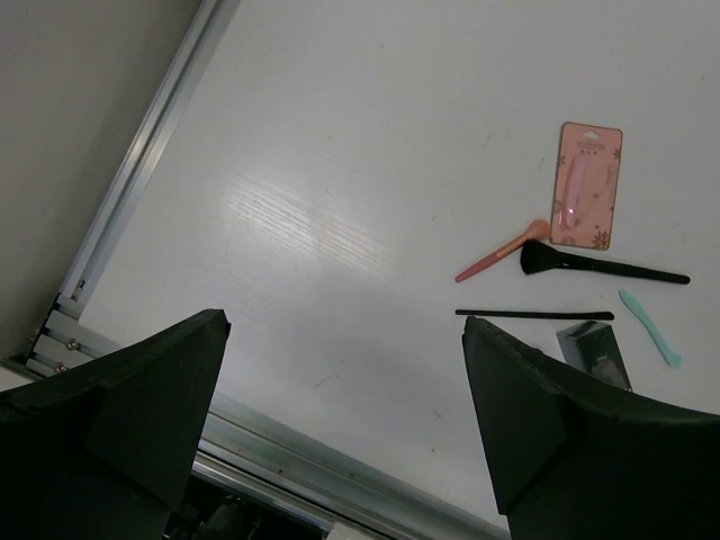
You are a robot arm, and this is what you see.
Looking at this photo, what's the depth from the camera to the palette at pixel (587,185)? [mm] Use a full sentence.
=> The palette at pixel (587,185) is at a depth of 486 mm.
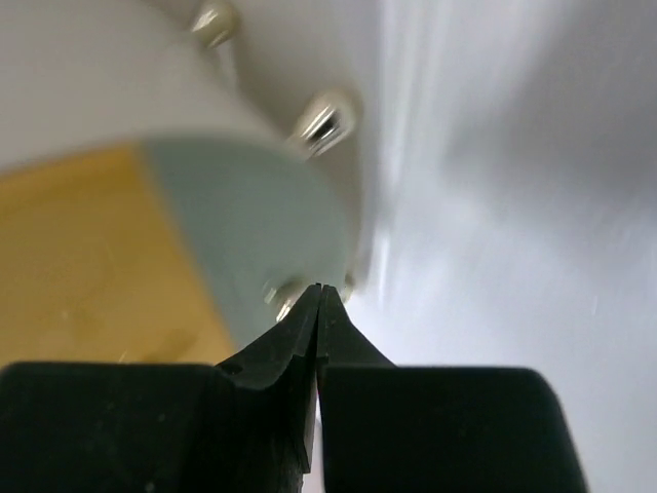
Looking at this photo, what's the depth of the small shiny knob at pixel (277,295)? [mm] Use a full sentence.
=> The small shiny knob at pixel (277,295) is at a depth of 198 mm.
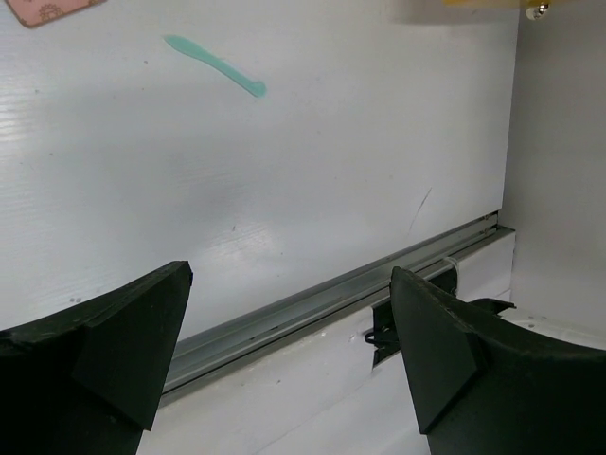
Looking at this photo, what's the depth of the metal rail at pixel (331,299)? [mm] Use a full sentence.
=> The metal rail at pixel (331,299) is at a depth of 526 mm.
